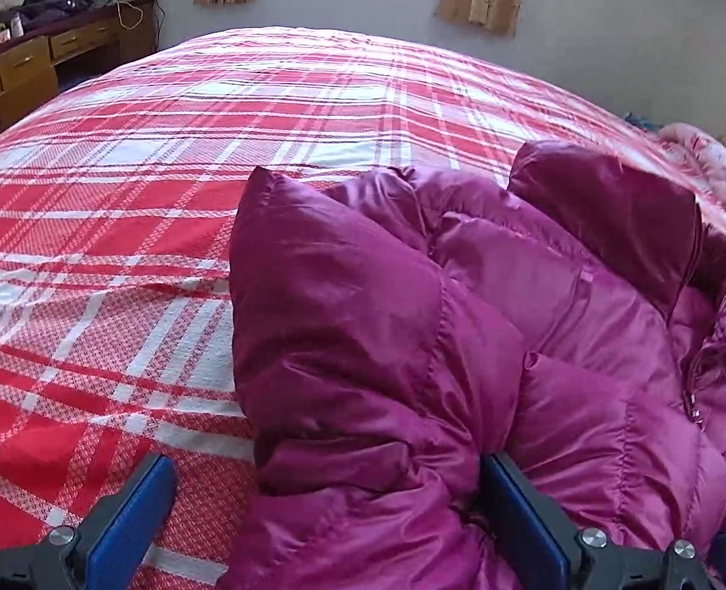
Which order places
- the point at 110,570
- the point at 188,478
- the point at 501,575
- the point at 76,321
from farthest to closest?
the point at 76,321 → the point at 188,478 → the point at 501,575 → the point at 110,570

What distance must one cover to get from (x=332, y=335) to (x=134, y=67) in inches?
28.96

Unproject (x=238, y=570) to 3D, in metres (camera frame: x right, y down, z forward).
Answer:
(-0.031, 0.070, 0.074)

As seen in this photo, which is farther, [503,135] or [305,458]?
[503,135]

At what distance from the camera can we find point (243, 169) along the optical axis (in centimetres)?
23.9

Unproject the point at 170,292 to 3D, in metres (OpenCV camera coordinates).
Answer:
(-0.086, -0.003, 0.155)

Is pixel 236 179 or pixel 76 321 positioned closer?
pixel 76 321

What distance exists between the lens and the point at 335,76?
0.443 metres

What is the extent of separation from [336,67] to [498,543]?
58.3 centimetres

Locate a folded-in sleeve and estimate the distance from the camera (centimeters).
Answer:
[352, 326], 10.1 centimeters

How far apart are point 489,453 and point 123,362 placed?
5.47 inches

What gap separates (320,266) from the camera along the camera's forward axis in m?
0.107

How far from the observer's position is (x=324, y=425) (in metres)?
0.093

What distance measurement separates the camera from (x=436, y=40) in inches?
62.45

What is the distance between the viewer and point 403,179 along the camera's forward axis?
0.541 ft

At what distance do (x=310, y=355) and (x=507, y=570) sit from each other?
8.4 cm

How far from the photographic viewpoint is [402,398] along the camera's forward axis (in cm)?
10.0

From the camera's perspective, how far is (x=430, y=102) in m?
0.404
